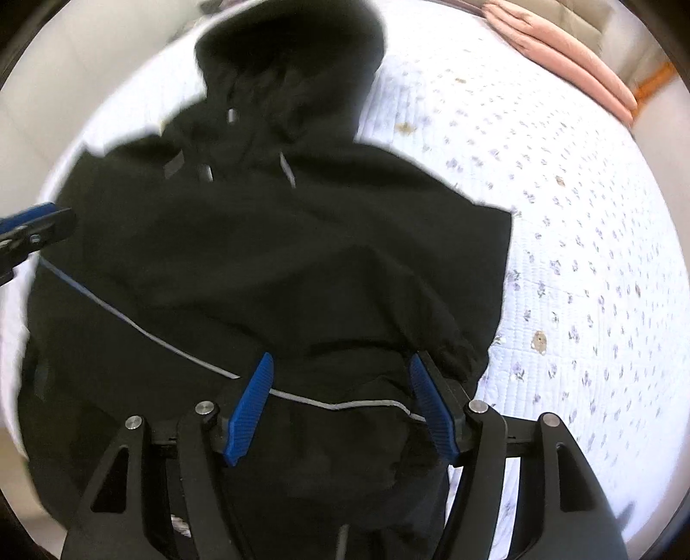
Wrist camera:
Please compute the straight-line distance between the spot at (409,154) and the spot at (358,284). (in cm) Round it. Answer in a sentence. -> The spot at (358,284) lies at a distance from the spot at (409,154) of about 16cm.
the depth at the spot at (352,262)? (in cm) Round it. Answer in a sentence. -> The distance from the camera to the spot at (352,262) comes out to 14cm.
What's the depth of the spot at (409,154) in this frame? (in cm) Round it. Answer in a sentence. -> From the viewpoint of this photo, the spot at (409,154) is 23cm away.
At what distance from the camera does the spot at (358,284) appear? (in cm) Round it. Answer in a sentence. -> Measured from the camera, the spot at (358,284) is 14cm away.
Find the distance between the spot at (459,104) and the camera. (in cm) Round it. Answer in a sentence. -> The distance between the lens and the spot at (459,104) is 27cm.
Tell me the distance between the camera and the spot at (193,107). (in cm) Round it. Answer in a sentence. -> Measured from the camera, the spot at (193,107) is 21cm away.
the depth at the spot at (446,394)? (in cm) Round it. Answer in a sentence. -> The spot at (446,394) appears at a camera distance of 8cm.
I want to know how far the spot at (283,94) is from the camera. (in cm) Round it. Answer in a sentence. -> The estimated depth of the spot at (283,94) from the camera is 21cm.
